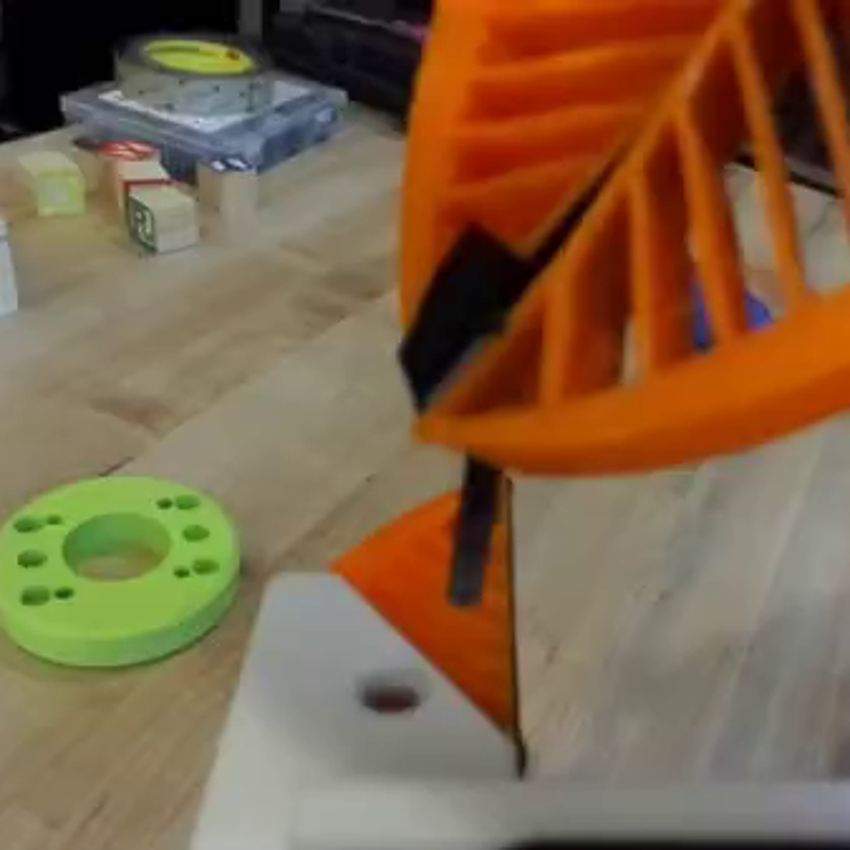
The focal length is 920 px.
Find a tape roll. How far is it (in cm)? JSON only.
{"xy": [195, 74], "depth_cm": 66.4}
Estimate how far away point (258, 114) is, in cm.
69.5
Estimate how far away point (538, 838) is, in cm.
8.4
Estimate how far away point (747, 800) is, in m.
0.087
